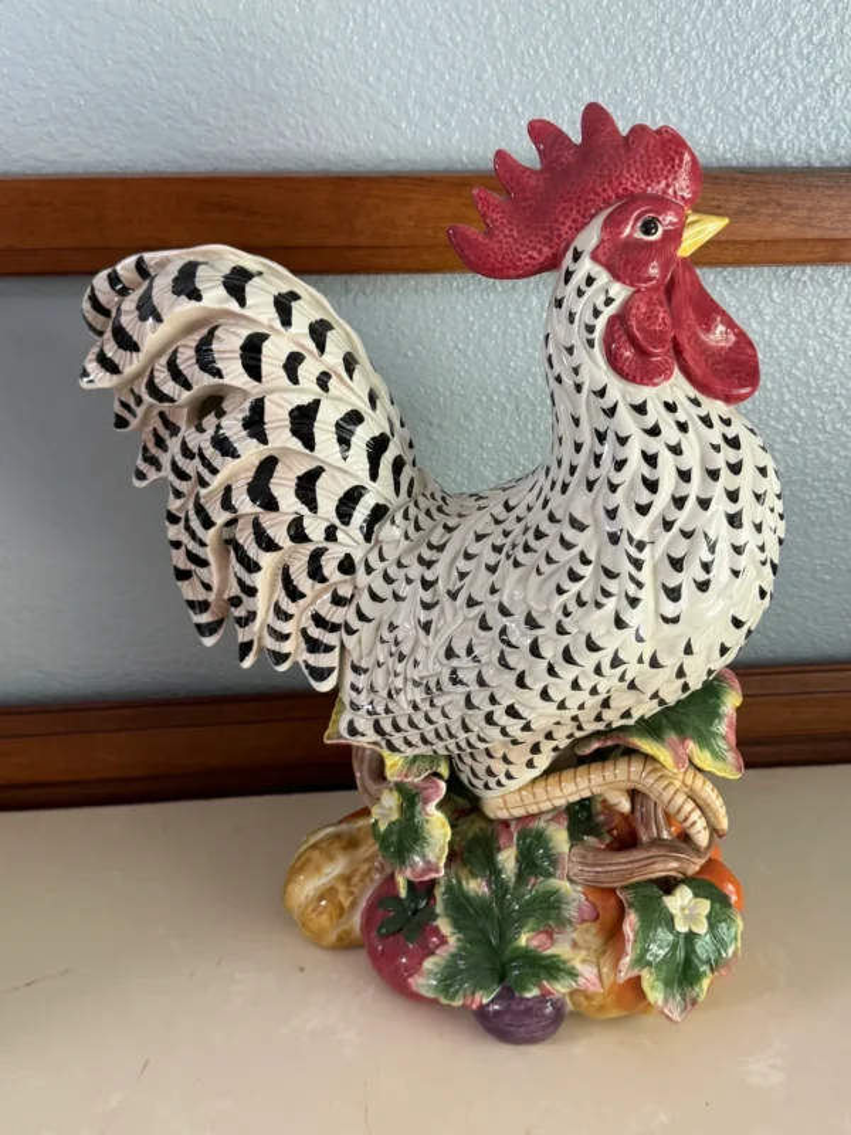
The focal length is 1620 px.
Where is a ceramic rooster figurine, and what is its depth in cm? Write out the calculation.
Pixel: (494, 565)
Opposite edges: (146, 253), (735, 756)
Size in pixels = √((735 - 146)² + (756 - 253)²) = 775 px
Physical size ≈ 38.0 cm
Depth = focal length · physical size / size in pixels = 1620 · 38.0 / 775 = 79.4 cm
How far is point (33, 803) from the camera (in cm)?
107.1
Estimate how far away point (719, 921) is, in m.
0.83
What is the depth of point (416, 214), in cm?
94.3
